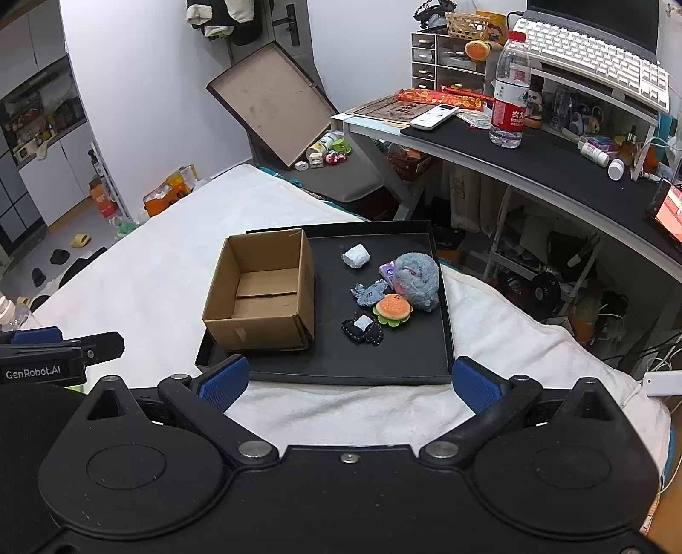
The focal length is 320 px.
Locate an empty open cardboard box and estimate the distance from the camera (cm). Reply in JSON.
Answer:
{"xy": [264, 294], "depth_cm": 58.8}

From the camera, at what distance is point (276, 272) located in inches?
24.66

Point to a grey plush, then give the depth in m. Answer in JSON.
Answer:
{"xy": [418, 279], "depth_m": 0.515}

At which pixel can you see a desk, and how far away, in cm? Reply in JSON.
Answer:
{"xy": [533, 162], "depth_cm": 45.2}

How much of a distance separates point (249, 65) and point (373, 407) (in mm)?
1119

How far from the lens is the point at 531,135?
0.538 meters

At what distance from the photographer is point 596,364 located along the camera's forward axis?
0.426 meters

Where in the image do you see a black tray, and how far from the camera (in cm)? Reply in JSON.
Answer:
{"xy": [409, 362], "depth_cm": 48.2}

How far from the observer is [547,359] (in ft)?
1.471

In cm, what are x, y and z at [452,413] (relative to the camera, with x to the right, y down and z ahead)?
(15.0, 19.0, 41.6)

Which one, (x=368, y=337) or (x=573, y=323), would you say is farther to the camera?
(x=573, y=323)

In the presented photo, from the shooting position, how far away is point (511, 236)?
0.866m

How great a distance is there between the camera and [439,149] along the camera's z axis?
0.513 metres

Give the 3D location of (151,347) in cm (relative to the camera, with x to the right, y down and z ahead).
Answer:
(-39.5, 13.0, 53.7)

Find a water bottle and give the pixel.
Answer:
(510, 92)

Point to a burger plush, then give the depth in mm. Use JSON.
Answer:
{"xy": [393, 308], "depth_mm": 519}

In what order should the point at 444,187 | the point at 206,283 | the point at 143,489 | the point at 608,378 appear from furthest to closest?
1. the point at 444,187
2. the point at 206,283
3. the point at 608,378
4. the point at 143,489

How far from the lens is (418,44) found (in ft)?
2.179

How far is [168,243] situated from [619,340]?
129.9 centimetres

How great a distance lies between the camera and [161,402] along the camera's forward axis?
0.078 meters

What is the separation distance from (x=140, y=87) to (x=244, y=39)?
63.5 cm

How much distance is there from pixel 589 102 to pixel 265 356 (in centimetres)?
89.7

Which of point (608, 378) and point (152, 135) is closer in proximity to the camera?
point (608, 378)
